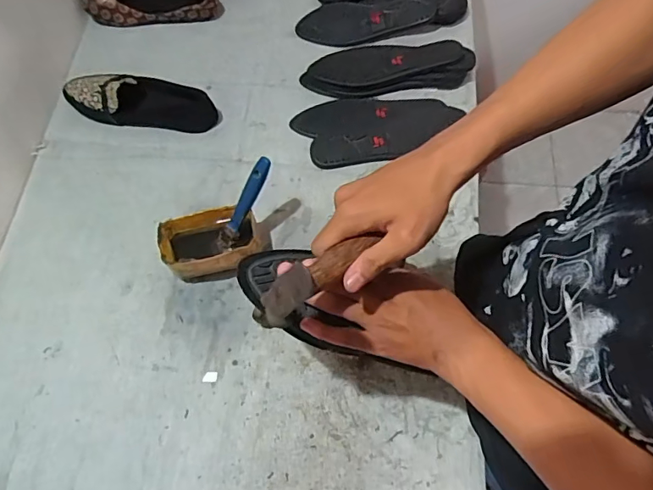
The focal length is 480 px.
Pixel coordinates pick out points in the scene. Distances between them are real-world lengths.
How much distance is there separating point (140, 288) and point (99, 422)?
178 millimetres

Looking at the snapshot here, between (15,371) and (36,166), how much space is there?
316 mm

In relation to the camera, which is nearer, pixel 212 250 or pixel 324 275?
pixel 324 275

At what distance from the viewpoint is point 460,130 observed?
1.260 ft

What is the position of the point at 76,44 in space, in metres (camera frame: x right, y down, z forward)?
(-0.450, -0.361, 0.873)

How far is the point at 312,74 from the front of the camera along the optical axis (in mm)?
795

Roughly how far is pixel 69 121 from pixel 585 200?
781 mm

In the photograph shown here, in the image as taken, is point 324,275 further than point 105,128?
No

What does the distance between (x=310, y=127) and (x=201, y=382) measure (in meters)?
0.415

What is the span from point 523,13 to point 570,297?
131.4cm

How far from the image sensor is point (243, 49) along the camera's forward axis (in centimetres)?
83.8

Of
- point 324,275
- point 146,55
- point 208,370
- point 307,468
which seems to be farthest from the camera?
point 146,55

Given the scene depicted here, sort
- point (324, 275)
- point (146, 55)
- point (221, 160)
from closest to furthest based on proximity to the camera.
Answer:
point (324, 275) → point (221, 160) → point (146, 55)

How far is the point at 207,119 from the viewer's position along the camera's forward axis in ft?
2.487

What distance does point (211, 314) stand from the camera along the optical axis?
0.655 meters

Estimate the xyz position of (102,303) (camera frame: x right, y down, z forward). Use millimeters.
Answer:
(-311, 81, 674)

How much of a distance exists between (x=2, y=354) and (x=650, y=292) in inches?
28.90

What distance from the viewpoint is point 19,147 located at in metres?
0.756

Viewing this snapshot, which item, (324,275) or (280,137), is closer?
(324,275)

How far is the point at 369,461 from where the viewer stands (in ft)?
1.852

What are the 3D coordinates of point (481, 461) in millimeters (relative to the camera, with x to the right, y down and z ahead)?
(179, 250, 547)

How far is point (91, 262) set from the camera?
69.6 centimetres

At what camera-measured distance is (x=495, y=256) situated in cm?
54.4
